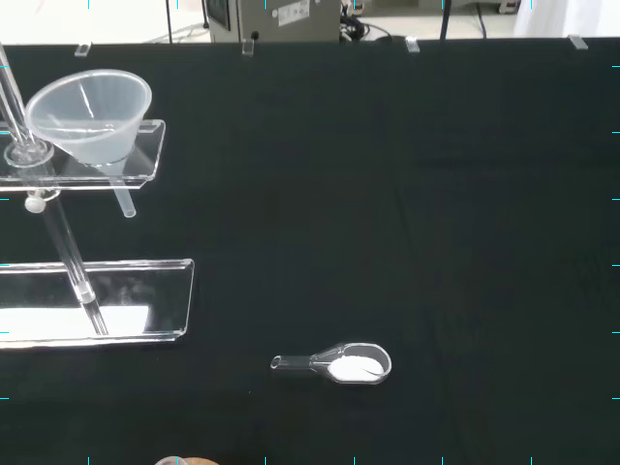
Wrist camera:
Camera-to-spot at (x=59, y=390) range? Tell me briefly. About 20.4 in from the camera.
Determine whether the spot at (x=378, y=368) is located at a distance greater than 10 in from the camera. Yes
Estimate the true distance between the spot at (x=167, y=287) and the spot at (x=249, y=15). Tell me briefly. About 47.8 in, straight-line.
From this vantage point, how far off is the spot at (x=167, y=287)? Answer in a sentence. I'd estimate 23.8 in.
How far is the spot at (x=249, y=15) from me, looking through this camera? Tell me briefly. 64.1 in, roughly.
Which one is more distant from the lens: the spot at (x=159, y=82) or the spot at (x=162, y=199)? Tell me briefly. Farther: the spot at (x=159, y=82)
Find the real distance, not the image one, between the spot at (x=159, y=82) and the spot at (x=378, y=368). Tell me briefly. About 22.5 in.
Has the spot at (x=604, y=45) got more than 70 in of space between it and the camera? No
